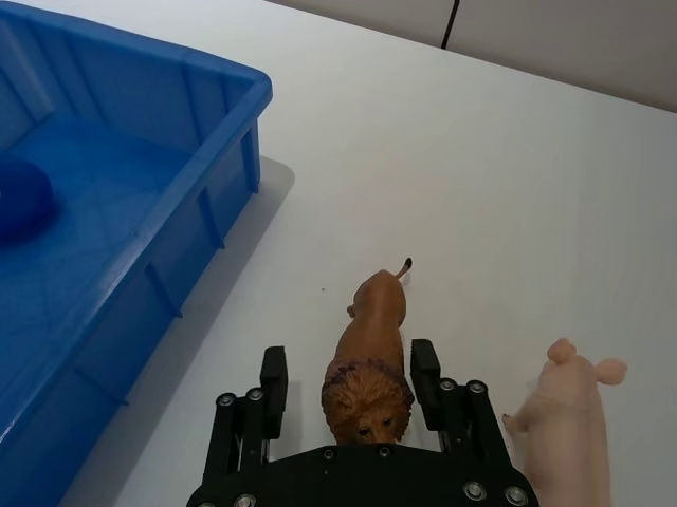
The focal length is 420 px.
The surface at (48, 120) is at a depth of 286 mm.
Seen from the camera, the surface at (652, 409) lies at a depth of 207 mm.
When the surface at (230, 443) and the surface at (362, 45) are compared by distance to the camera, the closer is the surface at (230, 443).
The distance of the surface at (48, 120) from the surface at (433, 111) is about 284 mm.
